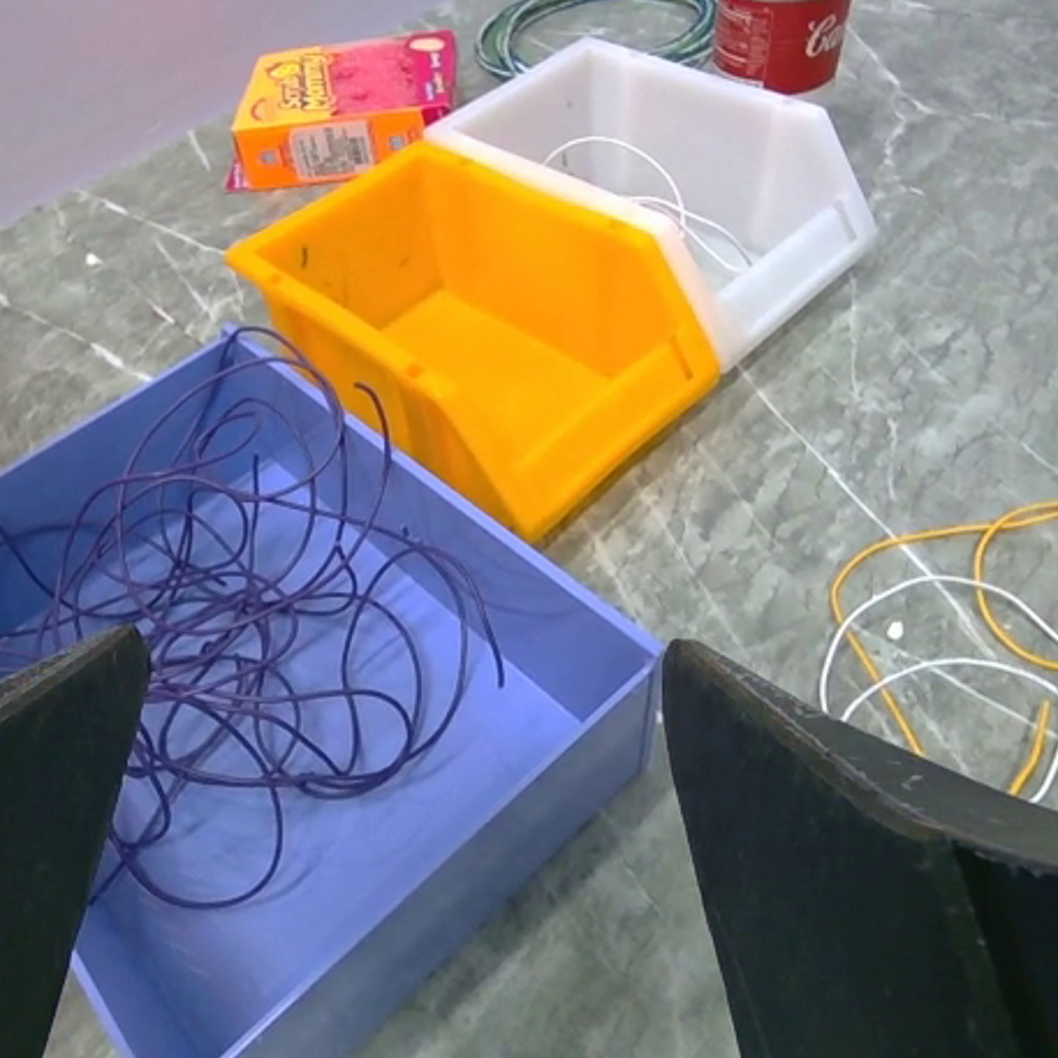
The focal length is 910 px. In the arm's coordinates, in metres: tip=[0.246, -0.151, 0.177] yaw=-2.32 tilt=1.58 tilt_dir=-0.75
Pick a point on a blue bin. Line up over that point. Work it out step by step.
Blue bin: pixel (244, 1001)
Going straight down, the gripper lands at: (491, 956)
Gap right in the image ≈ -0.075 m
Gap up in the image ≈ -0.013 m
Image right, in the arm's axes = (cos(yaw), sin(yaw)) = (cos(-2.32), sin(-2.32)) = (-0.681, -0.732)
Image up, in the arm's axes = (-sin(yaw), cos(yaw)) = (0.732, -0.681)
Move = gap right × image right + gap up × image up = -0.075 × (-0.681, -0.732) + (-0.013) × (0.732, -0.681) = (0.042, 0.064) m
Target = tip + move = (0.246, -0.151) + (0.042, 0.064) = (0.288, -0.087) m
Length of the move = √(0.042² + 0.064²) = 0.077 m
Already lined up (within 0.02 m)? 0.077 ≥ 0.02, so no
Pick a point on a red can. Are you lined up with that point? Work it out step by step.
Red can: pixel (779, 35)
Going straight down, the gripper lands at: (491, 956)
Gap right in the image ≈ 0.161 m
Gap up in the image ≈ 0.405 m
Image right, in the arm's axes = (cos(yaw), sin(yaw)) = (cos(-2.32), sin(-2.32)) = (-0.681, -0.732)
Image up, in the arm's axes = (-sin(yaw), cos(yaw)) = (0.732, -0.681)
Move = gap right × image right + gap up × image up = 0.161 × (-0.681, -0.732) + 0.405 × (0.732, -0.681) = (0.187, -0.394) m
Target = tip + move = (0.246, -0.151) + (0.187, -0.394) = (0.433, -0.545) m
Length of the move = √(0.187² + (-0.394)²) = 0.436 m
Lined up (within 0.02 m)? 0.436 ≥ 0.02, so no
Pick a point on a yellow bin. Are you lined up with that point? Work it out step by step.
Yellow bin: pixel (526, 341)
Going straight down, the gripper lands at: (491, 956)
Gap right in the image ≈ 0.024 m
Gap up in the image ≈ 0.285 m
Image right, in the arm's axes = (cos(yaw), sin(yaw)) = (cos(-2.32), sin(-2.32)) = (-0.681, -0.732)
Image up, in the arm's axes = (-sin(yaw), cos(yaw)) = (0.732, -0.681)
Move = gap right × image right + gap up × image up = 0.024 × (-0.681, -0.732) + 0.285 × (0.732, -0.681) = (0.192, -0.212) m
Target = tip + move = (0.246, -0.151) + (0.192, -0.212) = (0.438, -0.363) m
Length of the move = √(0.192² + (-0.212)²) = 0.286 m
Lined up (within 0.02 m)? 0.286 ≥ 0.02, so no
